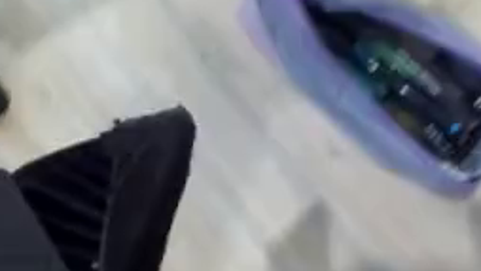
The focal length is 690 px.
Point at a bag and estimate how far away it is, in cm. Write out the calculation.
Pixel: (383, 76)
Edge pixels: (338, 126), (407, 0)
Size in pixels = sqrt((407 - 338)**2 + (126 - 0)**2) = 144 px
True size ~ 10.4 cm
Depth = focal length * true size / size in pixels = 690 * 10.4 / 144 = 49.8 cm
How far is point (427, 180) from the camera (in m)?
0.506
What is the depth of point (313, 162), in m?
0.512
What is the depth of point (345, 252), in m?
0.500
